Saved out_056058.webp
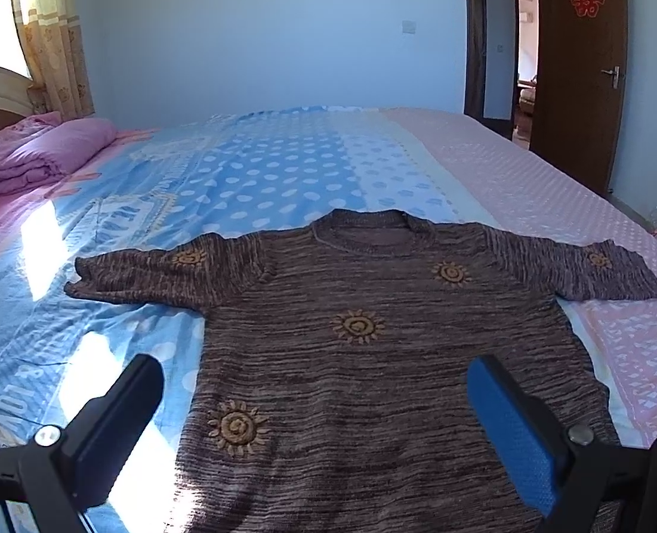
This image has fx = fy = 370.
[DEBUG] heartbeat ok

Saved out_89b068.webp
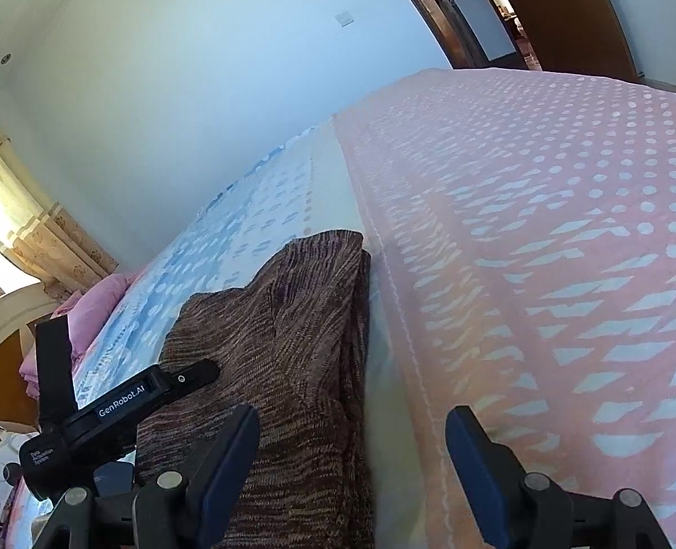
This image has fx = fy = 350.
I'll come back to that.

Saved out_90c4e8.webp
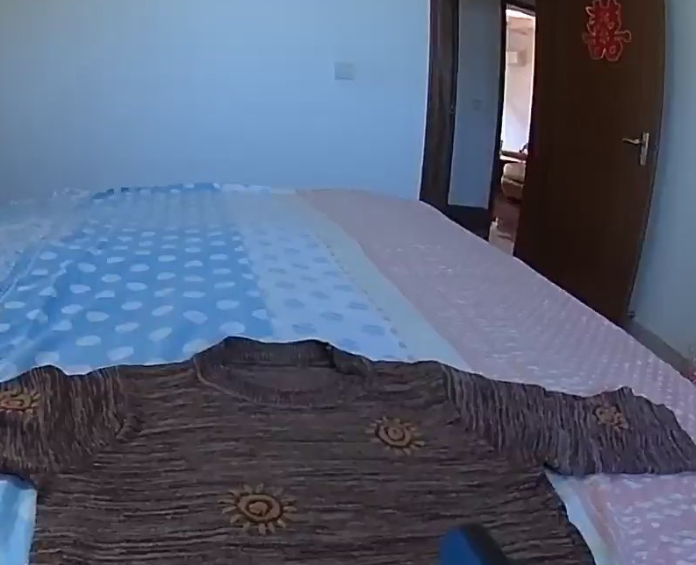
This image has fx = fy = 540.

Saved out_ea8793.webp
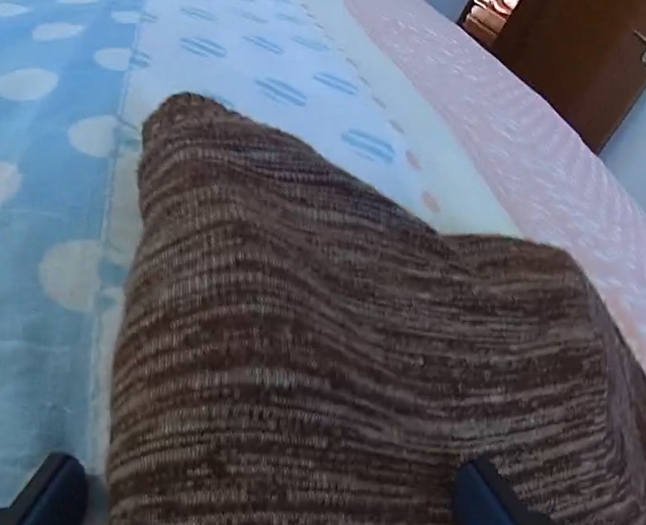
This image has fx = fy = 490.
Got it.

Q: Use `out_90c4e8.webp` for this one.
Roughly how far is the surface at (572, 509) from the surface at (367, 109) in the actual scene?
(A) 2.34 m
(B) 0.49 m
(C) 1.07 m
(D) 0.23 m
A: A
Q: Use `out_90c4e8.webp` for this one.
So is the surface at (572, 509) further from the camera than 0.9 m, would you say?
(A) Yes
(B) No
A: B
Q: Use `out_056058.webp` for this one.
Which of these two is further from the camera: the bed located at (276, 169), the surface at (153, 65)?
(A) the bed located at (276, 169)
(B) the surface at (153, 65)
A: B
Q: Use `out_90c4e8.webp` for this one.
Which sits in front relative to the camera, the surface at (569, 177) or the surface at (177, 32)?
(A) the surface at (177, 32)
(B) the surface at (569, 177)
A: A
